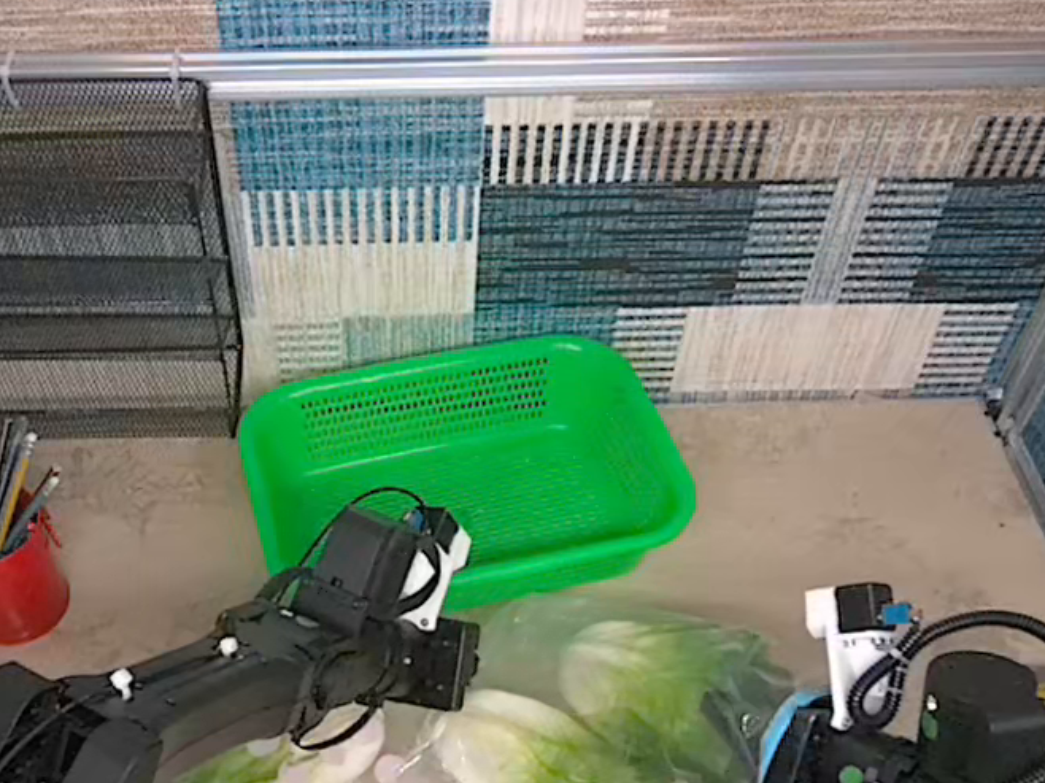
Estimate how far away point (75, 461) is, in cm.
119.8
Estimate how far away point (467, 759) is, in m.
0.918
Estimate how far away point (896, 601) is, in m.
0.770
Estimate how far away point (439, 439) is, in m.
1.190
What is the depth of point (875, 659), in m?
0.753
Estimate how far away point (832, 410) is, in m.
1.238
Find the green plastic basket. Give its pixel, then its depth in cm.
(542, 458), 119.0 cm
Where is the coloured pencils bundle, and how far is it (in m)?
(5, 509), 1.024 m
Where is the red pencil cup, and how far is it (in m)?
(16, 596), 1.060 m
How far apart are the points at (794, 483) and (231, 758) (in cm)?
64.1
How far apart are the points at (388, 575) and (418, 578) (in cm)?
7.3
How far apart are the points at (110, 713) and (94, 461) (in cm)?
65.9
